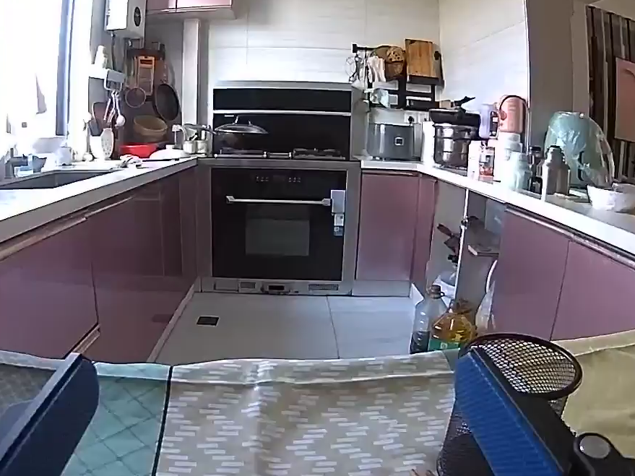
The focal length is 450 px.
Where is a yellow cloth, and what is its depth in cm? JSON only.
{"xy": [616, 401], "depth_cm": 32.0}
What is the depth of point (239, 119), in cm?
276.5
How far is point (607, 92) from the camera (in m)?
2.773
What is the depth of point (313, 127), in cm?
275.8
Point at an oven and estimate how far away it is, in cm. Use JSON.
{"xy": [282, 222], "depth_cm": 249.5}
